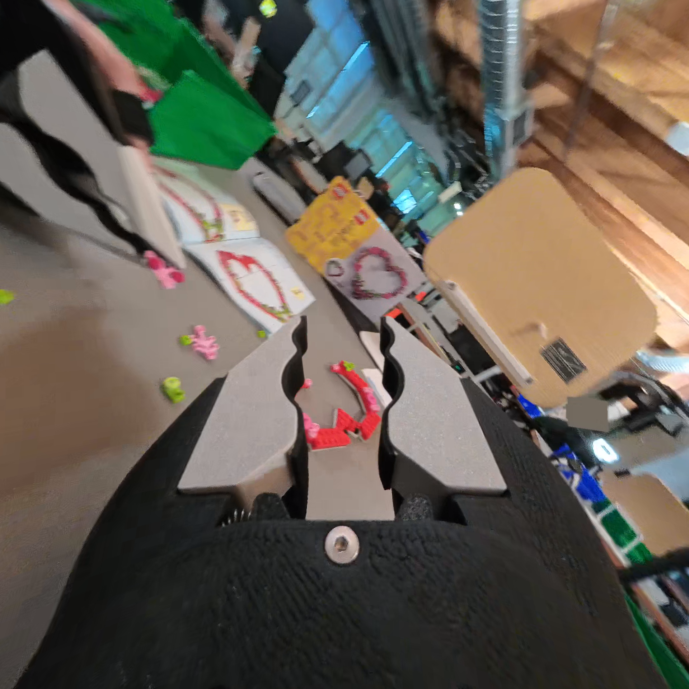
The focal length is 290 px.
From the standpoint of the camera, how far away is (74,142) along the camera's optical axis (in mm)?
141

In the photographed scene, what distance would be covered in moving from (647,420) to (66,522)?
1.828 m

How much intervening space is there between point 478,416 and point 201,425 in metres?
0.076

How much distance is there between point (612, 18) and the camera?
8.504 ft

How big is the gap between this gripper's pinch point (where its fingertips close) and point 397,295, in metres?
0.451

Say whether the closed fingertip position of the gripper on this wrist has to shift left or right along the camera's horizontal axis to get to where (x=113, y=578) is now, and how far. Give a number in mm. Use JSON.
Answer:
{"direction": "left", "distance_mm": 39}

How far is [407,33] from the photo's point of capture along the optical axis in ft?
15.261

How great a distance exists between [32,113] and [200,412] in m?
0.171

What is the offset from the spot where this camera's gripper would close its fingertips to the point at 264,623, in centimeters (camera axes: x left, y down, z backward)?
(1.1, 5.4, 11.2)

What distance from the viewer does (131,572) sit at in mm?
50

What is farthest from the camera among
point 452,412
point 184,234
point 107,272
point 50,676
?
point 184,234

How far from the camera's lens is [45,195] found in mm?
150

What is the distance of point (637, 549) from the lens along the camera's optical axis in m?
1.446

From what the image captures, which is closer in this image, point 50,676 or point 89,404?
point 50,676

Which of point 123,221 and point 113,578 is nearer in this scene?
point 113,578

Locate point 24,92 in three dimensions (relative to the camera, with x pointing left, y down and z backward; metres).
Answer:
(0.144, -0.114, -0.131)

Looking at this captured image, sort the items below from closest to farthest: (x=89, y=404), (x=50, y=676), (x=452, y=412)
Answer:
(x=50, y=676)
(x=452, y=412)
(x=89, y=404)

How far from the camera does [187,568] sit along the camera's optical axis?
4.7 centimetres

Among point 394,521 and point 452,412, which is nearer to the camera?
point 394,521

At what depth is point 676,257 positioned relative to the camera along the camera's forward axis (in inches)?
156.43

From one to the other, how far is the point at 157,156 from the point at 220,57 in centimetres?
338.5

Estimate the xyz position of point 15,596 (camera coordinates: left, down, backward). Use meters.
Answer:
(0.112, 0.086, -0.099)

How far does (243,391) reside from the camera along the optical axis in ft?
0.291

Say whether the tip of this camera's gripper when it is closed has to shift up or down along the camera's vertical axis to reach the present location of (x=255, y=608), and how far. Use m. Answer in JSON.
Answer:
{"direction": "down", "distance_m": 0.053}

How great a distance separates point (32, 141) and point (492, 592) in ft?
0.797

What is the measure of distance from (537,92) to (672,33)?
1.787 m

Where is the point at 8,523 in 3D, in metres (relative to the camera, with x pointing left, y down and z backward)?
(0.125, 0.066, -0.107)
